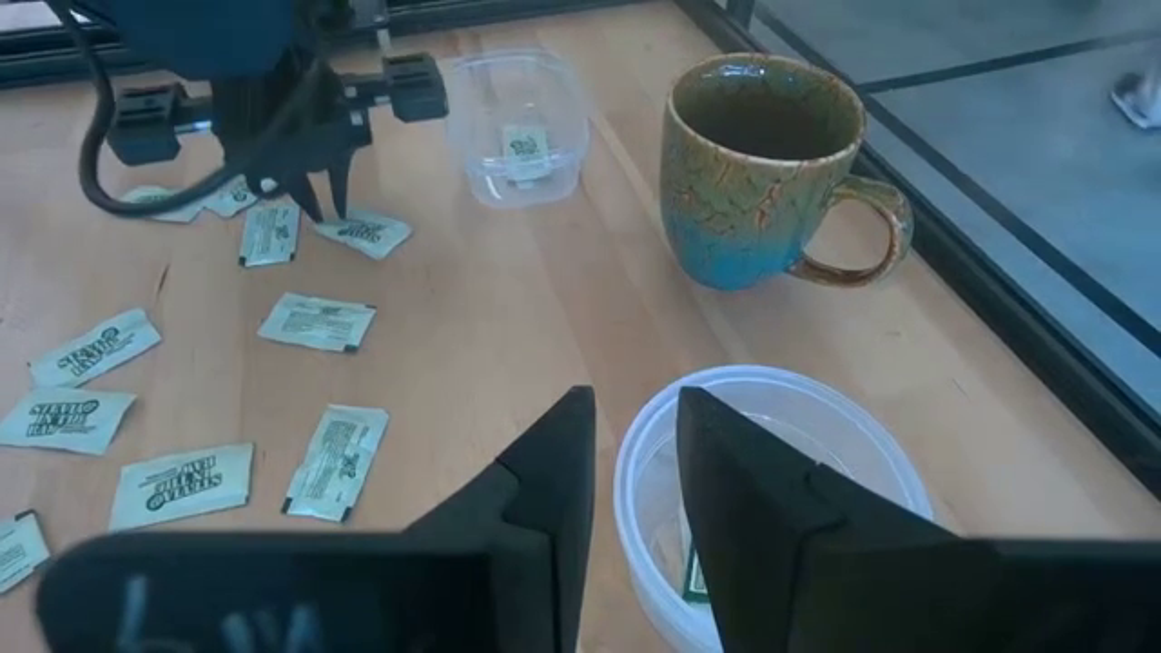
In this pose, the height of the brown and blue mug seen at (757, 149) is 112 millimetres.
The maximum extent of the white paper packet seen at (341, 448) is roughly 59 millimetres.
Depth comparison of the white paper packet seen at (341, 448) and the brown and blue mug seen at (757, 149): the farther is the brown and blue mug.
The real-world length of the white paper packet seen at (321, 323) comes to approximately 61 millimetres.
